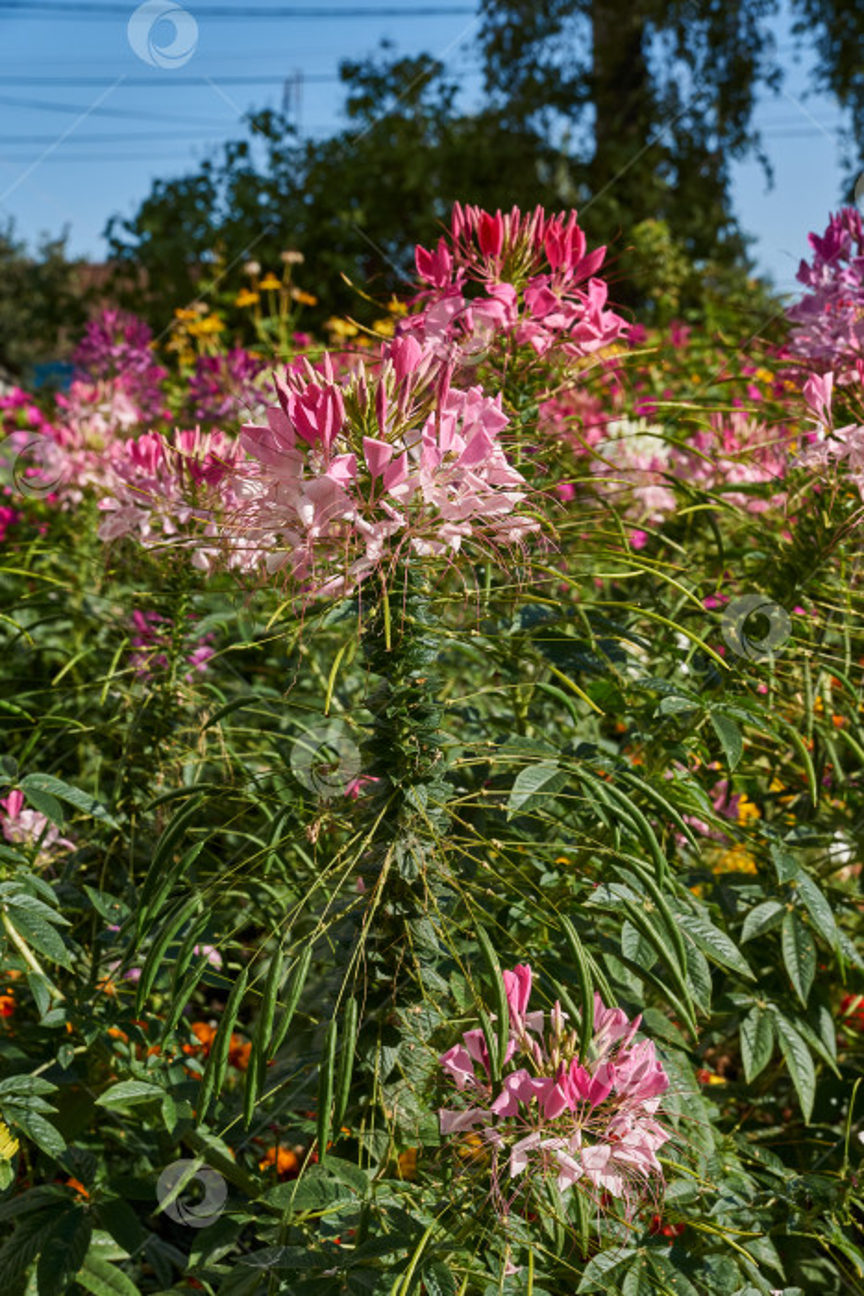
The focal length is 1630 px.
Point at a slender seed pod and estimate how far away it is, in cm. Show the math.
Position in the image: (261, 1037)
Edge pixels: (245, 1126), (280, 948)
Span in the image = sqrt((280 - 245)^2 + (1126 - 948)^2) = 181 px
True span ≈ 8.1 cm
Depth = focal length * true span / span in the image = 1630 * 8.1 / 181 = 72.9 cm
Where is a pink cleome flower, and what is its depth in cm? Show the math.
Position in the image: (374, 471)
Edge pixels: (241, 497), (500, 445)
Span in the image = sqrt((500 - 241)^2 + (497 - 445)^2) = 264 px
True span ≈ 12.4 cm
Depth = focal length * true span / span in the image = 1630 * 12.4 / 264 = 76.6 cm
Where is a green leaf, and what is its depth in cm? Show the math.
Position in the image: (798, 1063)
Edge pixels: (779, 1013), (809, 1122)
Span in the image = sqrt((809 - 779)^2 + (1122 - 1013)^2) = 113 px
True span ≈ 6.7 cm
Depth = focal length * true span / span in the image = 1630 * 6.7 / 113 = 96.6 cm
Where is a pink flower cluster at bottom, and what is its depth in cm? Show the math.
Position in the image: (565, 1098)
Edge pixels: (463, 1041), (661, 1167)
Span in the image = sqrt((661 - 463)^2 + (1167 - 1041)^2) = 235 px
True span ≈ 11.2 cm
Depth = focal length * true span / span in the image = 1630 * 11.2 / 235 = 77.7 cm
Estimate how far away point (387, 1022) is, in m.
0.837
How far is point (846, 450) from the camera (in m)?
0.983
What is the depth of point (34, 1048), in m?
1.003
